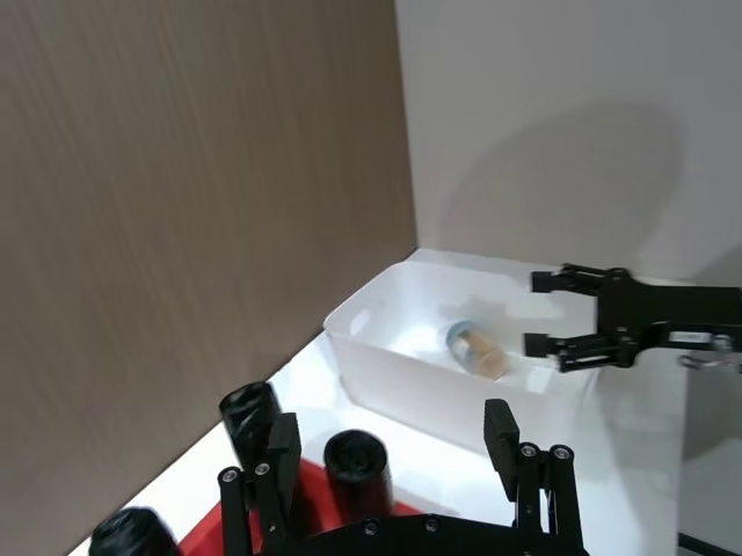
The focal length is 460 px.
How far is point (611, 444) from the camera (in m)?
0.487
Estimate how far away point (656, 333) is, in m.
0.316
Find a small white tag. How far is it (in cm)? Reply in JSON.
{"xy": [676, 336], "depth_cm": 31.4}
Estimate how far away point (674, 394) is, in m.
0.536
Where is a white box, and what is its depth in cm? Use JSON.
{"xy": [400, 373], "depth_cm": 49.5}
